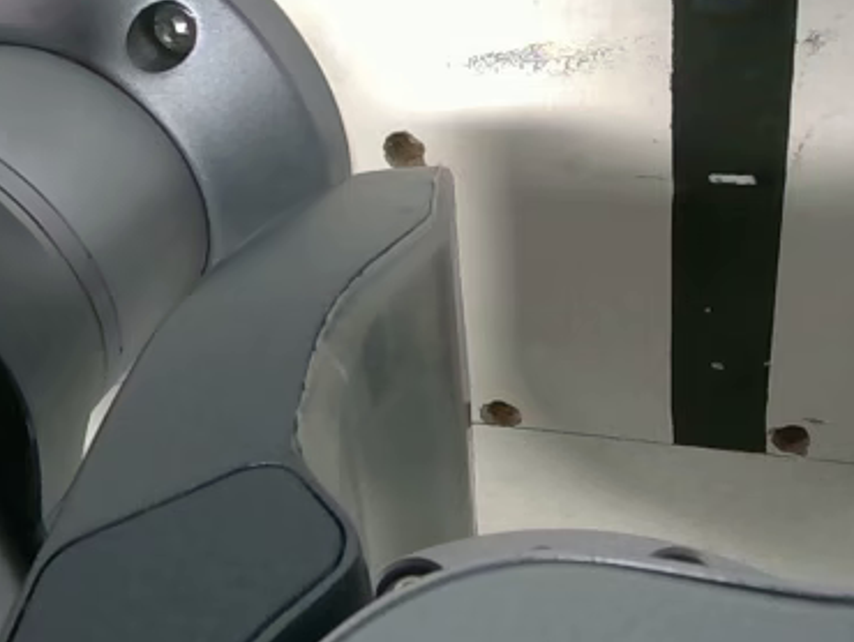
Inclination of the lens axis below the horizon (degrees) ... 48
